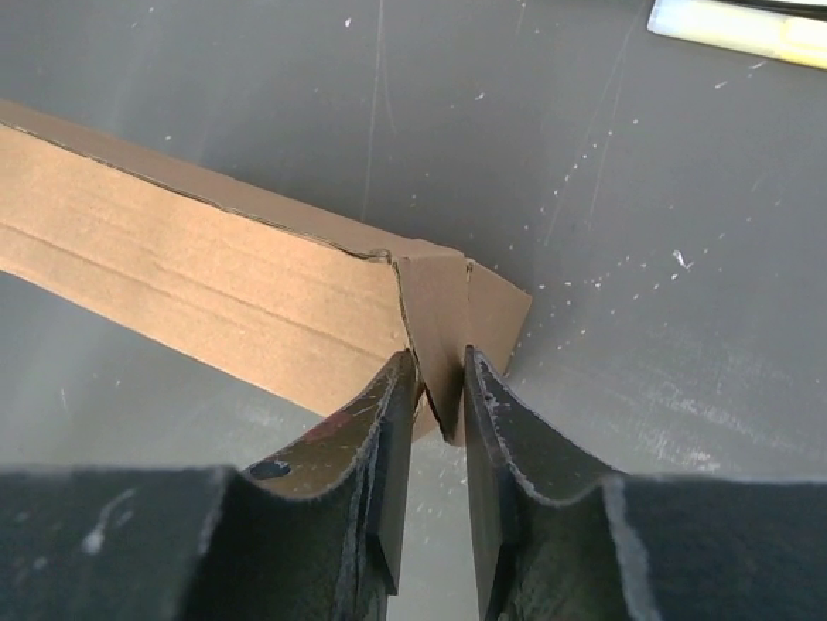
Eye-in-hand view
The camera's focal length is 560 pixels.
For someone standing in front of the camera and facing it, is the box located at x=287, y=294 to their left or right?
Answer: right
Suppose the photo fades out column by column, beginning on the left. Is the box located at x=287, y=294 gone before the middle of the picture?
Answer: yes
